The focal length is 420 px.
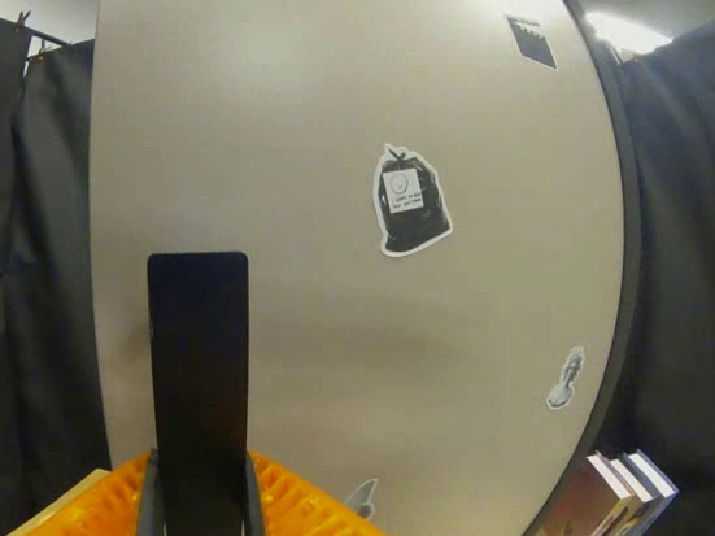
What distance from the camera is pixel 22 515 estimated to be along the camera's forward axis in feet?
2.079

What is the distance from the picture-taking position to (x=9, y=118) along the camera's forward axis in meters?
0.777

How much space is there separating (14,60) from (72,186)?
21.28 inches

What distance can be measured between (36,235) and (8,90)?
0.519m

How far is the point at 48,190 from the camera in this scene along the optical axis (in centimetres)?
81.1

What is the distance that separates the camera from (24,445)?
70.9 cm

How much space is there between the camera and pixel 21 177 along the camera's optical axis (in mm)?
790

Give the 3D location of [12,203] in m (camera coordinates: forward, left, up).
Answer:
(0.773, 0.818, 0.197)

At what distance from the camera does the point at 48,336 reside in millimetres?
763

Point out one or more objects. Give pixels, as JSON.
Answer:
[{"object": "pale cabinet door", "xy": [328, 78]}, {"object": "largest sticker", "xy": [409, 201]}, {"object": "tall black handle", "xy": [200, 365]}]

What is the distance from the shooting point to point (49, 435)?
73.9 cm

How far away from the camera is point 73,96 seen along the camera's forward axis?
866 millimetres

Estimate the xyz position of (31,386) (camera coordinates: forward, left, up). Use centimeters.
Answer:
(73.3, 72.7, -32.5)
